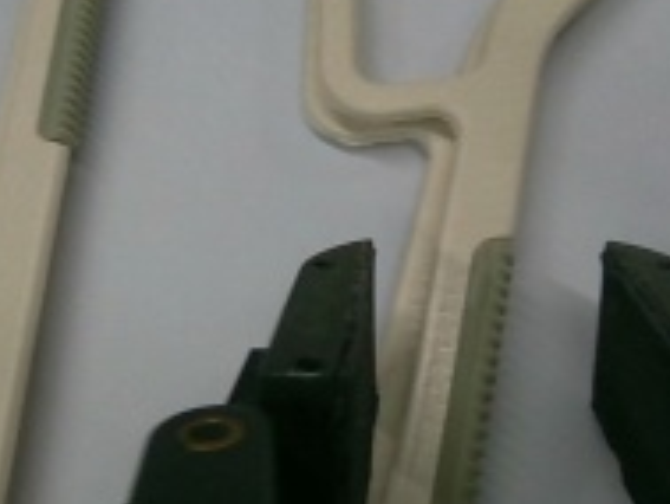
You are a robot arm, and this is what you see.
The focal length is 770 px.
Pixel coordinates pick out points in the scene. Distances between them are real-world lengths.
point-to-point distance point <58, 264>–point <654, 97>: 10 cm
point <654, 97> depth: 12 cm
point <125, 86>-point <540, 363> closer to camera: Point <540, 363>
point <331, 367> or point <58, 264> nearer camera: Point <331, 367>
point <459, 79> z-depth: 13 cm
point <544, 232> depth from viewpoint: 12 cm
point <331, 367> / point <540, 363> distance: 5 cm
